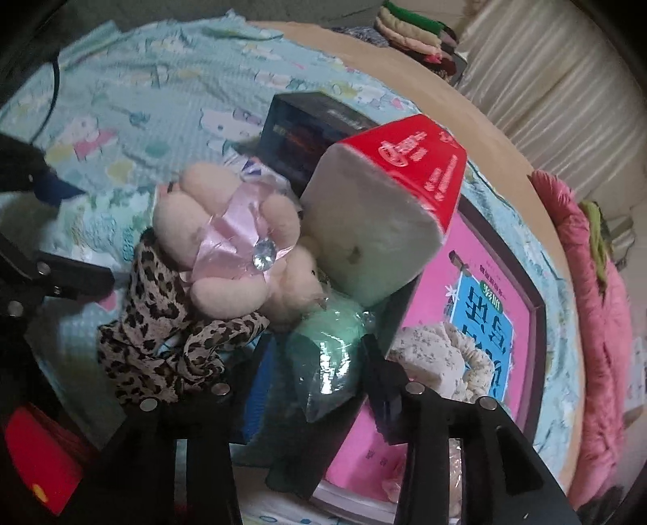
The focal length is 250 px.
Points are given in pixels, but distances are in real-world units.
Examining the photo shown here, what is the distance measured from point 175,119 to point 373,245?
0.223 meters

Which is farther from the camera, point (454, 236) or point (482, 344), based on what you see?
point (454, 236)

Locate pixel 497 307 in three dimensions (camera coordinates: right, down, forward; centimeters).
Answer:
(19.8, 3.5, 22.5)

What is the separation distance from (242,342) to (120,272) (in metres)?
0.079

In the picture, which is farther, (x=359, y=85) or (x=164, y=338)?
(x=359, y=85)

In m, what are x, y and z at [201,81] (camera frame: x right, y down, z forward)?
(-0.150, -0.251, 0.220)

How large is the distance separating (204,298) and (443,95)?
3.582ft

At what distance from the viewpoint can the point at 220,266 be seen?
0.095 m

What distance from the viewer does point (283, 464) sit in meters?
0.106

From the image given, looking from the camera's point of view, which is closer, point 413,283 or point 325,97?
point 413,283

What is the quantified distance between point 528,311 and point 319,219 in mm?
327

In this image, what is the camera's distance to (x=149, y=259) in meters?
0.083

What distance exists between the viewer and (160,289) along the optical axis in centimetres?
8.7

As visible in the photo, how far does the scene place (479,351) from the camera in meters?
0.139

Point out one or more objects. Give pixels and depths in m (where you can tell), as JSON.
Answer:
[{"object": "pink book", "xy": [477, 306], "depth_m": 0.210}, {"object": "dark box", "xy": [307, 125], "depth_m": 0.154}, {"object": "floral scrunchie", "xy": [437, 355], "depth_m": 0.116}, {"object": "clear bag", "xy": [323, 355]}, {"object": "pink ribbon", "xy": [227, 250], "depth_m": 0.094}, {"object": "red tissue brick", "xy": [404, 181], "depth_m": 0.102}]

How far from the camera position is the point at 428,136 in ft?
0.517

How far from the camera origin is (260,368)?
0.090m

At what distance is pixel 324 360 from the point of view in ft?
0.343
